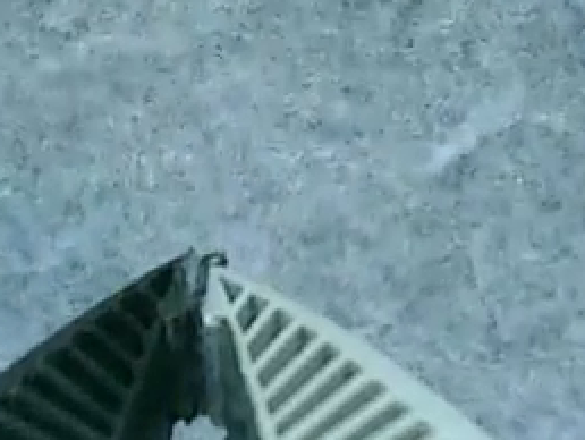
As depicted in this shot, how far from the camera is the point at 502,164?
0.155 metres

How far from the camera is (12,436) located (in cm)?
9.8

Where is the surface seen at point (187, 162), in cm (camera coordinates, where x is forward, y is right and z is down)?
(16.4, -1.7, -0.9)

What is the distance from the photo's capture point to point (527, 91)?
154 millimetres

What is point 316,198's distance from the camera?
0.161 meters

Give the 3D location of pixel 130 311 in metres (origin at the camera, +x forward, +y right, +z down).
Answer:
(0.122, -0.019, 0.011)

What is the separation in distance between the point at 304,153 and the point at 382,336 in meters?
0.031

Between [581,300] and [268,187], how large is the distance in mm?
50

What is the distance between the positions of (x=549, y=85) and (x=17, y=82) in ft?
0.283

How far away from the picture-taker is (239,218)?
16.3cm

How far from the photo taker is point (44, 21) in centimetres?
16.8

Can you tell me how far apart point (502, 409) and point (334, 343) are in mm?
53

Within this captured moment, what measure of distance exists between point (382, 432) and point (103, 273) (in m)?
0.080

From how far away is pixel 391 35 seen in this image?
15.8 centimetres

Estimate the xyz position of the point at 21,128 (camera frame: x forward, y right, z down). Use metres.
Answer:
(0.169, -0.045, -0.015)

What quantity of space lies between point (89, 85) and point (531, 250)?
0.075m

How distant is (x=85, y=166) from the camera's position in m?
0.168

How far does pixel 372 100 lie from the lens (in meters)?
0.159
